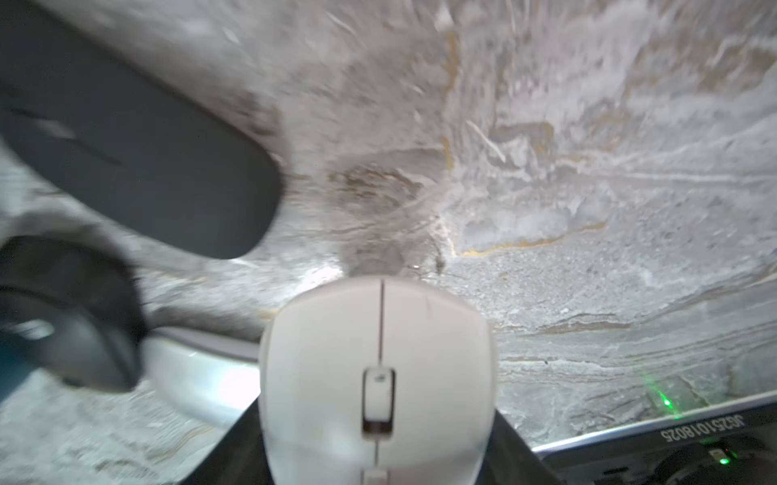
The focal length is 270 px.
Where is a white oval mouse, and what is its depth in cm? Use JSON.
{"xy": [378, 352], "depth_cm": 6.3}
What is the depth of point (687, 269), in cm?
13.3
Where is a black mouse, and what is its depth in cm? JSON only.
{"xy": [117, 140], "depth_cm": 9.8}
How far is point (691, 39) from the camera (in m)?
0.096
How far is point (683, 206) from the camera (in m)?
0.120
